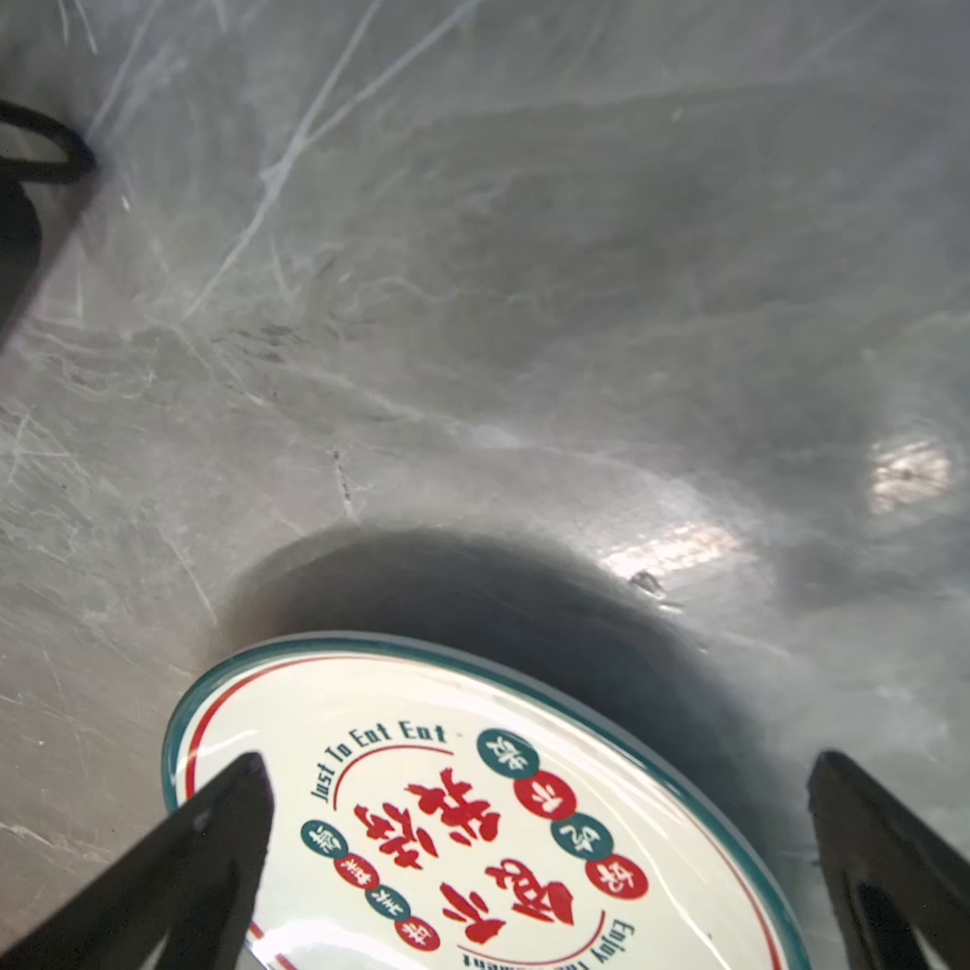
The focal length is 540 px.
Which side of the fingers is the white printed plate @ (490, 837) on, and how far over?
Approximately 0.017 m left.
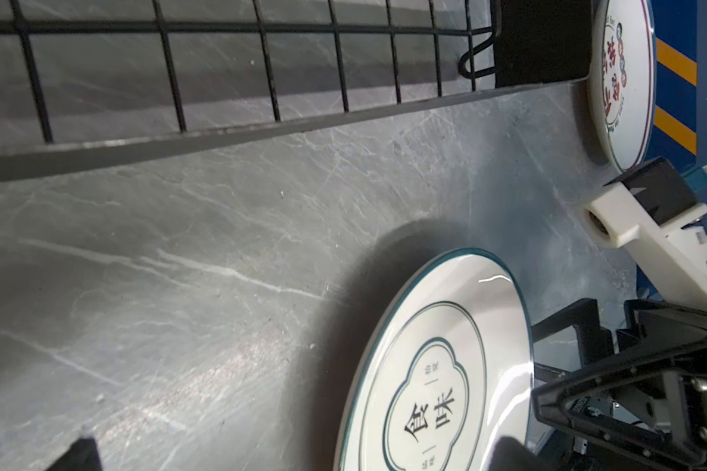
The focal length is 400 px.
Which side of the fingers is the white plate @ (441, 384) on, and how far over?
Approximately 0.089 m right.
